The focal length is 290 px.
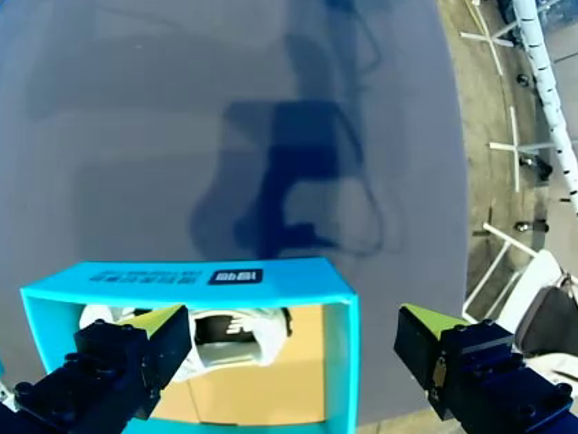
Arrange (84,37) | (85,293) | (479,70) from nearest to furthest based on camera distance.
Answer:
(85,293), (84,37), (479,70)

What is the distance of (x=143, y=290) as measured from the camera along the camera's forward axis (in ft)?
0.84

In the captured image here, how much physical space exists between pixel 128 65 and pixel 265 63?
208 mm

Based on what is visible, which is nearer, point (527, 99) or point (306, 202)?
point (306, 202)

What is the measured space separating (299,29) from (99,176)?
0.36 m

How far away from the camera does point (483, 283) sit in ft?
4.10

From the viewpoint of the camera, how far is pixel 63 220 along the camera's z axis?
35.2 centimetres

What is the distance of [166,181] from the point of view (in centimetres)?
35.9

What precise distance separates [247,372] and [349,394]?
187 millimetres

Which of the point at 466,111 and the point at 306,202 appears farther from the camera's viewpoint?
the point at 466,111

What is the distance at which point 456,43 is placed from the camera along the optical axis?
44.30 inches

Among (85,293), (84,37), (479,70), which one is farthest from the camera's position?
(479,70)

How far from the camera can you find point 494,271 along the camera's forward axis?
1.25 meters

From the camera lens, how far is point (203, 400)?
0.38 metres

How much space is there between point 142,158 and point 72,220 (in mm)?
157

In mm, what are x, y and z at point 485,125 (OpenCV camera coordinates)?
(998, -450, 1178)

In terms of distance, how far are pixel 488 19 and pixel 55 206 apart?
82.01 inches

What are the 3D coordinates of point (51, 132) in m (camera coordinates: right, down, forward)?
(-0.385, -0.128, 0.337)

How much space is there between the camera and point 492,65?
1149mm

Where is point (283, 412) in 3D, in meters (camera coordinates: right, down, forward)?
(-0.011, 0.318, 0.394)

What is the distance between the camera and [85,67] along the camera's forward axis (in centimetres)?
33.2

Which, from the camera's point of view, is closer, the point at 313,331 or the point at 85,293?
the point at 85,293

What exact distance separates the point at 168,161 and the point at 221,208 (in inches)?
3.79
